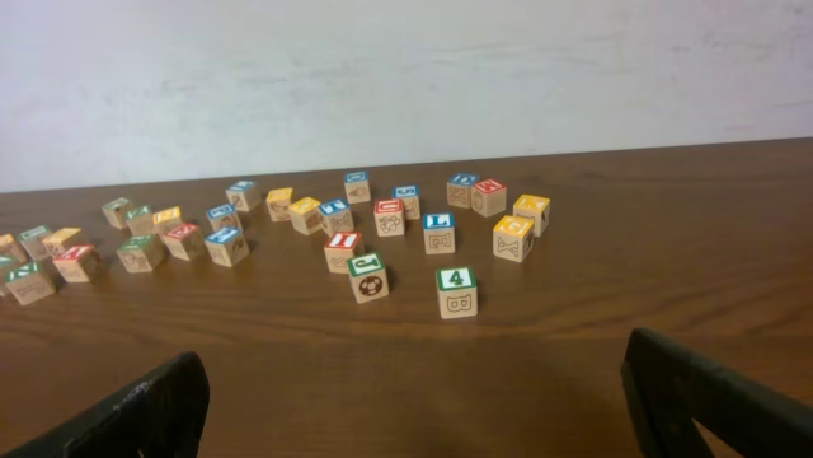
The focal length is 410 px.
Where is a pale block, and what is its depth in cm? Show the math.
Location: (515, 227)
Endpoints: (513, 216), (513, 260)
Apparent size = 260 - 216 = 44 px
Physical size ~ 4.1 cm
Depth = focal length * physical size / apparent size = 410 * 4.1 / 44 = 38.2 cm
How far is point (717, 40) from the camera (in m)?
0.505
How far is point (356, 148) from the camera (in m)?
0.619
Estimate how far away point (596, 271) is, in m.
0.370
